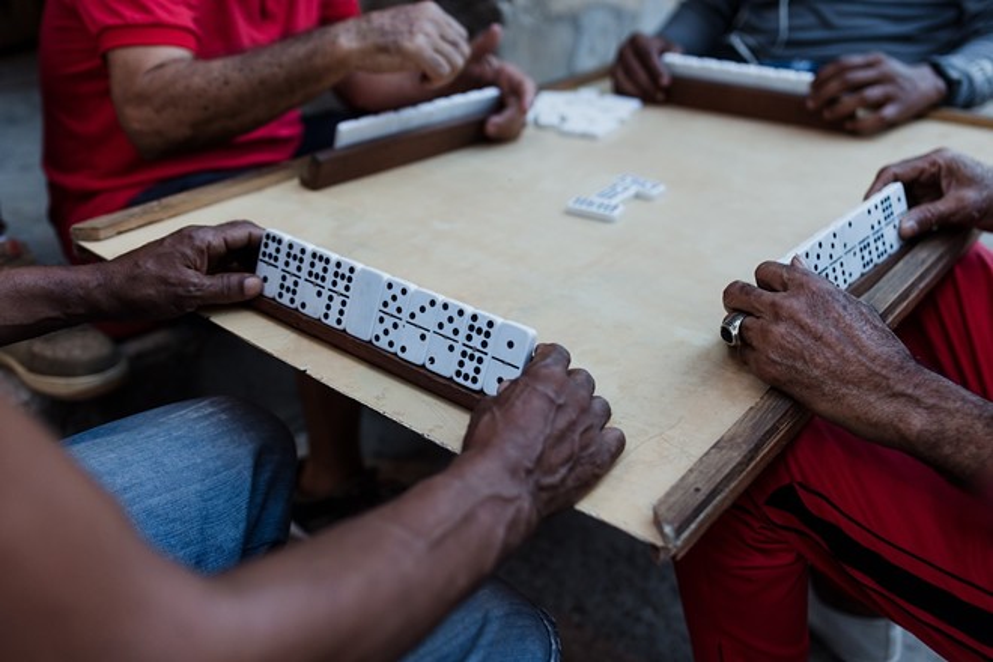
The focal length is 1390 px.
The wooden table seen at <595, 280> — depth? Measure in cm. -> Around 113.7 centimeters
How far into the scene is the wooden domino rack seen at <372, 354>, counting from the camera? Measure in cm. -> Around 102.3 centimeters
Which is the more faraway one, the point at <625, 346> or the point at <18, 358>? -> The point at <18, 358>
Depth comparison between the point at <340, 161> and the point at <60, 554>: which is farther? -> The point at <340, 161>
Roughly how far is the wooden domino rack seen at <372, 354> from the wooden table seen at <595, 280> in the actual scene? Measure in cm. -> Around 21.5 centimeters
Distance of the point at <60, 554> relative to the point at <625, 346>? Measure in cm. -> Around 47.1 centimeters
